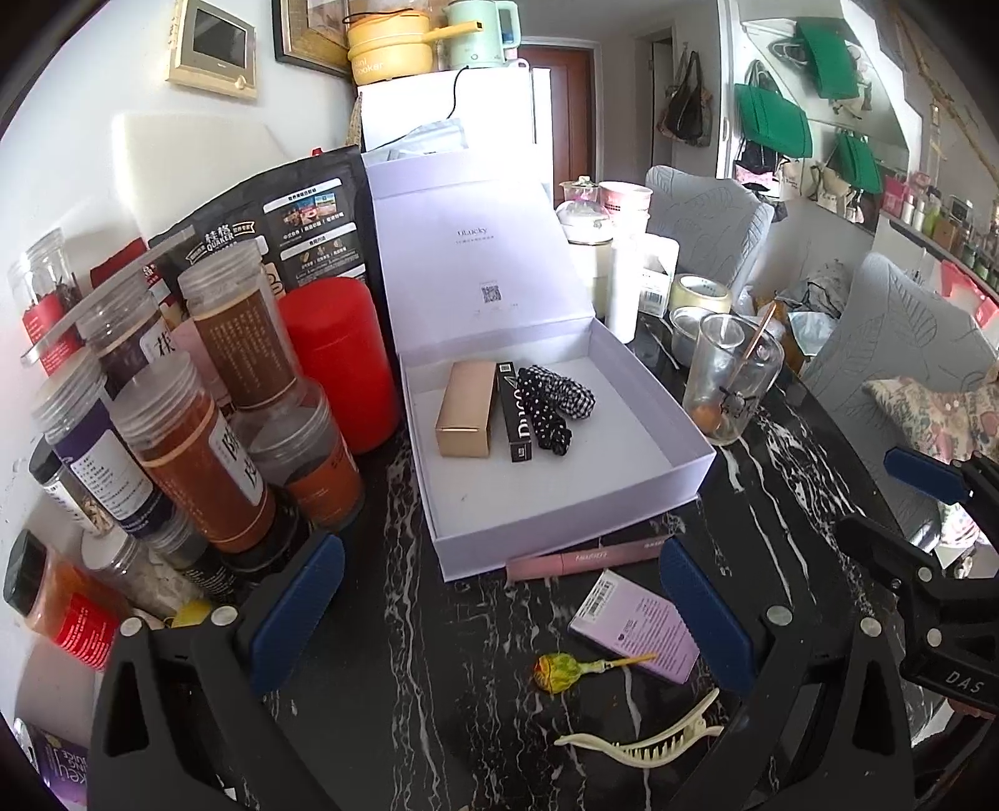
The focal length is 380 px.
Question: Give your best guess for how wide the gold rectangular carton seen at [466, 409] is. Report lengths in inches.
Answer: 1.7in.

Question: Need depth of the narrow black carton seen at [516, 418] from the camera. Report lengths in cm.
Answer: 34.2cm.

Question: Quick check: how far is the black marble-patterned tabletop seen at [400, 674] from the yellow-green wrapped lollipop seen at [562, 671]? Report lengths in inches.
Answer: 4.3in.

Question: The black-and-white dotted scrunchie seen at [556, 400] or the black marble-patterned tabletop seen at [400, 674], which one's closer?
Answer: The black marble-patterned tabletop.

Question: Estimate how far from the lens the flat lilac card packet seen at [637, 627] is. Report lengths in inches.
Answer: 8.4in.

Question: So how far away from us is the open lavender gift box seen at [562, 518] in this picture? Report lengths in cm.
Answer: 24.9cm.

